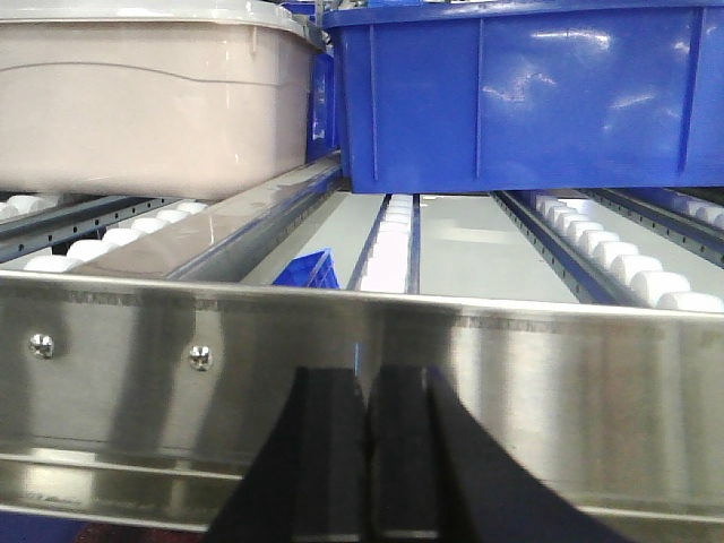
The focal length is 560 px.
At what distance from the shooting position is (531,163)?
0.546 meters

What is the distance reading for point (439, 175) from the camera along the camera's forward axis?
1.831ft

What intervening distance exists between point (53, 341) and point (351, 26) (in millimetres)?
413

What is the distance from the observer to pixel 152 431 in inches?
7.63

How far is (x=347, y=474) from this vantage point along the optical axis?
78mm

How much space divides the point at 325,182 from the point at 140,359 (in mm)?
330

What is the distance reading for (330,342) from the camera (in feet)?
0.594

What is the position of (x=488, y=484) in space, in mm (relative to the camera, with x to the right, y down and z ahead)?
(17, 31, 74)

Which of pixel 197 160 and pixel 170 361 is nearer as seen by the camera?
pixel 170 361

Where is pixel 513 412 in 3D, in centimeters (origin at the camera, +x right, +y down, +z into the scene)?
(4.8, 5.1, 18.0)

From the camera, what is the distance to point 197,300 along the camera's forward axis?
184mm

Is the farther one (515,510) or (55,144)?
(55,144)

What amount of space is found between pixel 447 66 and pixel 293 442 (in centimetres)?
48.8

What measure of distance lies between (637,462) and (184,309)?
0.505 feet

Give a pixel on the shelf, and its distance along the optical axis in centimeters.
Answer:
(520, 351), 17.7 centimeters

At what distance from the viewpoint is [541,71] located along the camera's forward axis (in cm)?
51.7

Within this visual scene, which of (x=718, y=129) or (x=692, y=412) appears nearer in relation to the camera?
(x=692, y=412)

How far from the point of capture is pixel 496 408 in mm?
180
